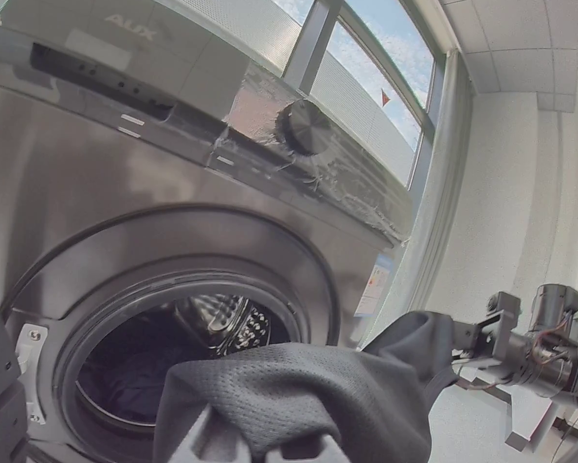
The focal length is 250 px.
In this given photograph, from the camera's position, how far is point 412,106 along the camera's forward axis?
181.9cm

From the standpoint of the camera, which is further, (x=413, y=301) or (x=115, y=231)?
(x=413, y=301)

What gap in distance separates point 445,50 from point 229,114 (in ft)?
9.559

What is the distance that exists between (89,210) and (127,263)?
5.7cm

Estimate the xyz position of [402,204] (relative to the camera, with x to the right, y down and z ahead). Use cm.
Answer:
(19.4, -4.5, 41.6)

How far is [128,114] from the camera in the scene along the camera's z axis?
0.156 metres

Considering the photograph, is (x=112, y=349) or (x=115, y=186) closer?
(x=115, y=186)

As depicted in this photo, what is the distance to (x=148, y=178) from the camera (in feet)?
0.581

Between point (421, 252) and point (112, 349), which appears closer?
point (112, 349)

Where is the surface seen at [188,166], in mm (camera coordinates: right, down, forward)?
(-83, -55, 194)

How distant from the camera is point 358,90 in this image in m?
1.417

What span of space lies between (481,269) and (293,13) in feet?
7.732

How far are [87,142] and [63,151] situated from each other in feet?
0.065

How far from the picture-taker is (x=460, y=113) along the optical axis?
6.552 ft

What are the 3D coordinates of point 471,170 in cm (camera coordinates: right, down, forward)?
(178.4, -58.1, 217.0)

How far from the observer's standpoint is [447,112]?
186.4 centimetres

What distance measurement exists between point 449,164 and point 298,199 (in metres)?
2.180

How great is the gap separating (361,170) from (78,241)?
32.5 centimetres

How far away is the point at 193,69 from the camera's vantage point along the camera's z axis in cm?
17.3

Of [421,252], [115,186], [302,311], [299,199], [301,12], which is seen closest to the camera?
[115,186]

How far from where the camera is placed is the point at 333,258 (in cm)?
33.1

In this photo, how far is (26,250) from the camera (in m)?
0.129

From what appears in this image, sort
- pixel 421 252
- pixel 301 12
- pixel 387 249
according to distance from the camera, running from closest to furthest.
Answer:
pixel 387 249 < pixel 301 12 < pixel 421 252
